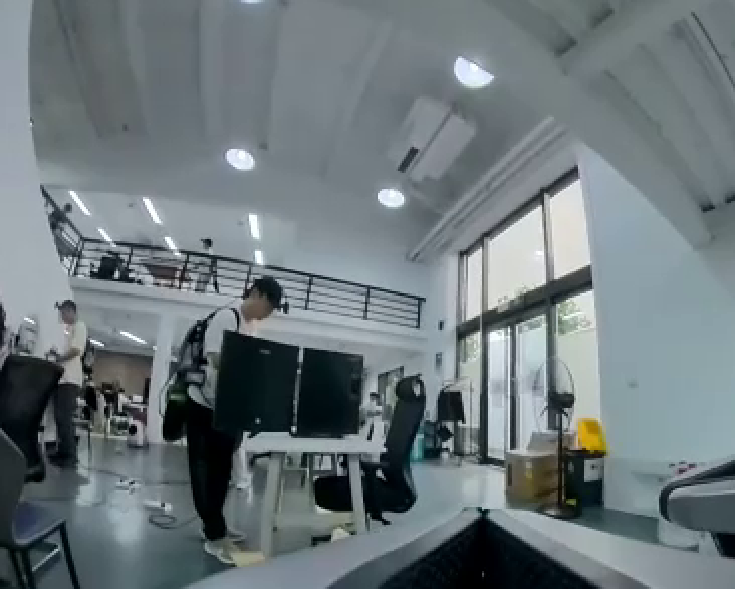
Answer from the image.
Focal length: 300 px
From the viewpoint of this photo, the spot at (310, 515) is 1090 millimeters away.
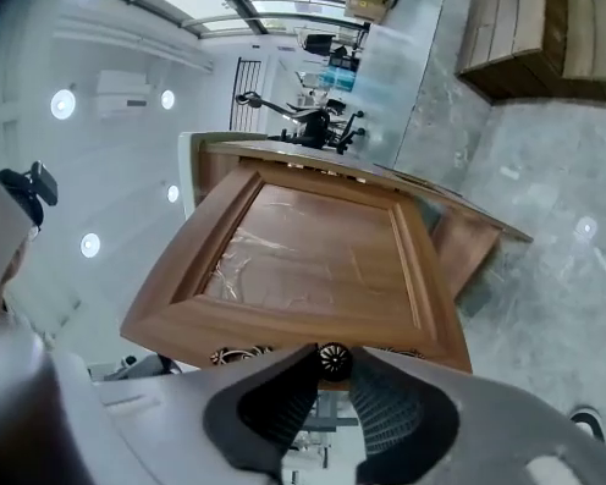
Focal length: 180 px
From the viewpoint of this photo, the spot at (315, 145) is 1502 millimeters away.
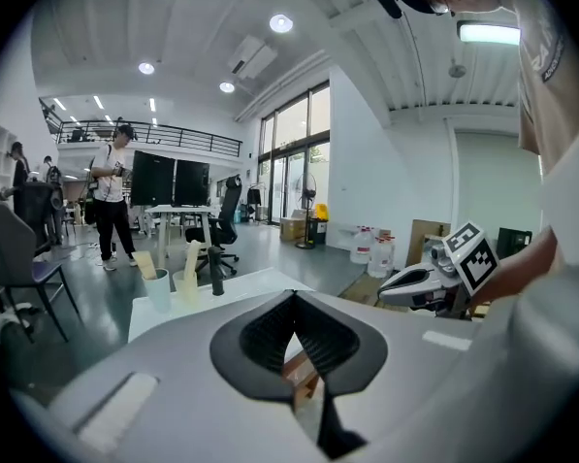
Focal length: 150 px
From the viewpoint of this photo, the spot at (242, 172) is 5700 millimeters away.
